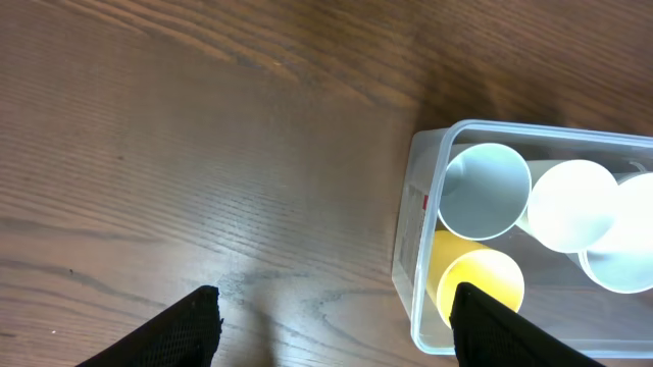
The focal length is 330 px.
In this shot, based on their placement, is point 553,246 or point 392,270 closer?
point 553,246

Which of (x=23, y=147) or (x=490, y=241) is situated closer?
(x=23, y=147)

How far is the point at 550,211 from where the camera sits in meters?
0.263

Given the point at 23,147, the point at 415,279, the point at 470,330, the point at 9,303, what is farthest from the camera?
the point at 9,303

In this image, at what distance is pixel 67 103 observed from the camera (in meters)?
0.289

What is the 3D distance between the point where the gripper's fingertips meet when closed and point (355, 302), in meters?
0.281

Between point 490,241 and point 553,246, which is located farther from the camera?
point 490,241

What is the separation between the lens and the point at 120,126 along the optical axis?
29.8 centimetres

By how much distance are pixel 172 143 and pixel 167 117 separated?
0.077ft

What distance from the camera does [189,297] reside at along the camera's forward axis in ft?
0.272

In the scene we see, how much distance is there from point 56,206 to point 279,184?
0.206 m

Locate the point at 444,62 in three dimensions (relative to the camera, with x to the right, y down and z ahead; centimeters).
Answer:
(11.1, -11.7, 31.9)

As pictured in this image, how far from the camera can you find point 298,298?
0.349 m

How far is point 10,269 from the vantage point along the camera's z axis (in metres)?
0.310

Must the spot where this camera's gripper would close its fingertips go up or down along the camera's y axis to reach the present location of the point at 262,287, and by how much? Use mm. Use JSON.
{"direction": "down", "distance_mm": 74}

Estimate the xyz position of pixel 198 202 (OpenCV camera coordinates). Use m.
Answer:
(-0.126, 0.018, 0.319)

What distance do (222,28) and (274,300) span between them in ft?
0.881

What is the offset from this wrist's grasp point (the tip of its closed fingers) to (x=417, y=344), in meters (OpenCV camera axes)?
(0.071, 0.094, 0.166)

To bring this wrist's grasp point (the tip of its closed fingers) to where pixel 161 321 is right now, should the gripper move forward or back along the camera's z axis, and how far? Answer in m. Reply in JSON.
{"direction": "back", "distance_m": 0.025}

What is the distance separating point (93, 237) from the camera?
0.313 meters

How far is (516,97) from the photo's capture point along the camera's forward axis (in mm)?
334

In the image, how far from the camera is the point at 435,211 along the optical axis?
0.243 meters

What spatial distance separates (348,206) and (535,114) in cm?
21.5

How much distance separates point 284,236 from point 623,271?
0.322m

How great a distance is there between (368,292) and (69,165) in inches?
12.39

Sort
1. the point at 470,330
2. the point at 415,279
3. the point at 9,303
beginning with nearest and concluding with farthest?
1. the point at 470,330
2. the point at 415,279
3. the point at 9,303

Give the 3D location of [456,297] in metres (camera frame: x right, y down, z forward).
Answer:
(0.036, 0.032, 0.095)
